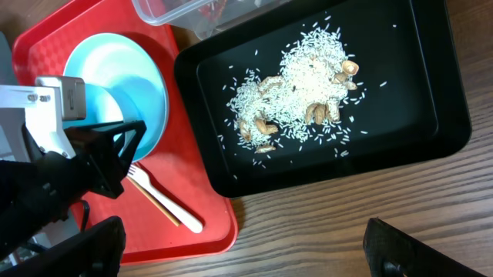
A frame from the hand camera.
For the fingers to line up with the chopstick near (148, 195), the hand should shift 15.0 centimetres left.
For the fingers to line up with the fork near (137, 174), the hand should shift 16.6 centimetres left.
For the fingers to line up with the black tray near (411, 114), the hand should shift 17.8 centimetres right.
